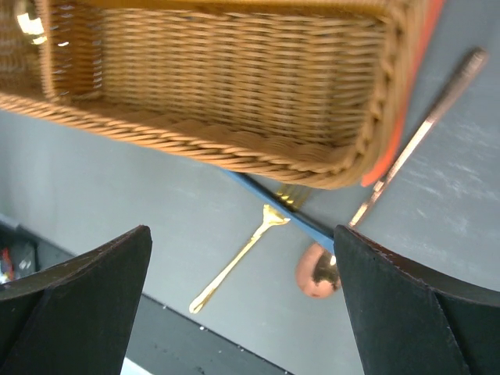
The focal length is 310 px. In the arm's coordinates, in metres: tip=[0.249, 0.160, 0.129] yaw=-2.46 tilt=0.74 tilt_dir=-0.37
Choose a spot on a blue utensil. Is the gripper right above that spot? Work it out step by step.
Blue utensil: pixel (287, 212)
Spot straight below the gripper: (302, 183)
Offset right in the picture ~ -0.012 m
Offset up in the picture ~ -0.025 m
Picture right, in the arm's axes = (cos(yaw), sin(yaw)) = (cos(-2.46), sin(-2.46)) = (-0.777, -0.630)
Picture up, in the arm's axes = (-sin(yaw), cos(yaw)) = (0.630, -0.777)
Move = offset right * picture right + offset up * picture up = -0.012 * (-0.777, -0.630) + (-0.025) * (0.630, -0.777) = (-0.006, 0.027) m
New position = tip + move = (0.249, 0.160) + (-0.006, 0.027) = (0.243, 0.187) m
Distance to move = sqrt((-0.006)**2 + 0.027**2) = 0.028 m
Lined up (within 0.02 m)? 0.028 >= 0.02, so no
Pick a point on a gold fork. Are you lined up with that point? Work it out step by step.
Gold fork: pixel (237, 258)
Spot straight below the gripper: (302, 183)
Offset right in the picture ~ -0.062 m
Offset up in the picture ~ -0.083 m
Picture right, in the arm's axes = (cos(yaw), sin(yaw)) = (cos(-2.46), sin(-2.46)) = (-0.777, -0.630)
Picture up, in the arm's axes = (-sin(yaw), cos(yaw)) = (0.630, -0.777)
Move = offset right * picture right + offset up * picture up = -0.062 * (-0.777, -0.630) + (-0.083) * (0.630, -0.777) = (-0.004, 0.104) m
New position = tip + move = (0.249, 0.160) + (-0.004, 0.104) = (0.245, 0.264) m
Distance to move = sqrt((-0.004)**2 + 0.104**2) = 0.104 m
Lined up (within 0.02 m)? 0.104 >= 0.02, so no
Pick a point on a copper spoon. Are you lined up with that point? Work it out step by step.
Copper spoon: pixel (319, 275)
Spot straight below the gripper: (302, 183)
Offset right in the picture ~ 0.021 m
Offset up in the picture ~ -0.071 m
Picture right, in the arm's axes = (cos(yaw), sin(yaw)) = (cos(-2.46), sin(-2.46)) = (-0.777, -0.630)
Picture up, in the arm's axes = (-sin(yaw), cos(yaw)) = (0.630, -0.777)
Move = offset right * picture right + offset up * picture up = 0.021 * (-0.777, -0.630) + (-0.071) * (0.630, -0.777) = (-0.061, 0.042) m
New position = tip + move = (0.249, 0.160) + (-0.061, 0.042) = (0.188, 0.202) m
Distance to move = sqrt((-0.061)**2 + 0.042**2) = 0.074 m
Lined up (within 0.02 m)? 0.074 >= 0.02, so no
